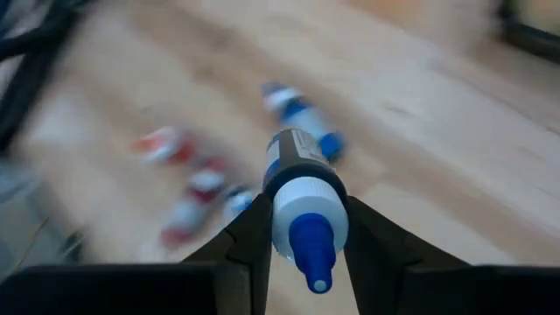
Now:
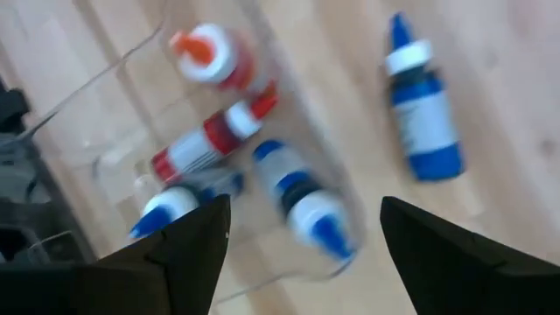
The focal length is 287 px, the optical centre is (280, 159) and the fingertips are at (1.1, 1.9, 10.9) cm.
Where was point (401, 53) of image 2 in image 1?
[273, 96]
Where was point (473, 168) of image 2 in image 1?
[357, 143]
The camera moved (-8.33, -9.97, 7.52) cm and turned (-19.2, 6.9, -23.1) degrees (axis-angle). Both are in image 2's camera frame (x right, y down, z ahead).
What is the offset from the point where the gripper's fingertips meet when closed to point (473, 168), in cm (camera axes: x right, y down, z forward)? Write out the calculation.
In image 1: (357, 143)
Lens distortion: small
Without the rotation = (357, 143) rotated by (19.2, -6.9, 23.1) degrees = (345, 72)
Shift in x = 345 - 473 = -128 px
Pixels from centre = 345 - 280 = 65 px
Depth = (focal length * move right - pixels from centre * move ahead) / shift = (287 * (-8.33) - 65 * 7.52) / (-128) = (-2390.71 - 488.8) / (-128) = -2879.51 / (-128) = 22.5 cm
Right of the camera ~ 15.4 cm
Down from the camera ~ 0.7 cm
From the fingertips = (right, down, depth) - fingertips = (15.4, 0.7, 22.5) - (1.1, 1.9, 10.9) = (14.3, -1.2, 11.6) cm
Between the fingers? no
